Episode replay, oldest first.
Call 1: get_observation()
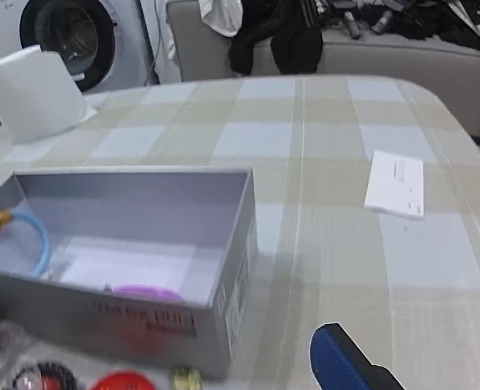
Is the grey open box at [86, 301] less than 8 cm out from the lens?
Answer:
No.
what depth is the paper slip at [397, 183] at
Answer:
Estimated at 29.7 cm.
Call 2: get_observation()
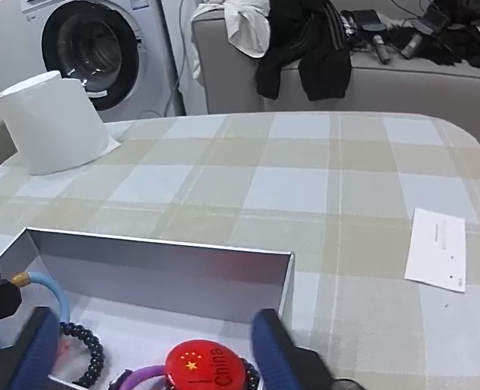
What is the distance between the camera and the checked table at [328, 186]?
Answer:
Roughly 35.0 cm.
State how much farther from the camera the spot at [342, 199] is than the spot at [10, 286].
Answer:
18.7 cm behind.
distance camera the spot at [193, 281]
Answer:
It's 21.1 cm away.
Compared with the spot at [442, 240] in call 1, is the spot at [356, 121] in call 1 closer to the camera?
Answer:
No.
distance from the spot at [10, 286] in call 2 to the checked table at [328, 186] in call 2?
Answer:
Approximately 28.5 cm.
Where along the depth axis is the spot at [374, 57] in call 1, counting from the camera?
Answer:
Somewhere near 102.3 cm.
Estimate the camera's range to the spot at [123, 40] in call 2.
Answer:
123.0 cm from the camera.
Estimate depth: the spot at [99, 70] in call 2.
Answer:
Around 142.0 cm.
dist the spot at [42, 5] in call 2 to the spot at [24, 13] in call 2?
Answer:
approx 11.4 cm
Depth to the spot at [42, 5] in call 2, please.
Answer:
Looks like 121.0 cm.
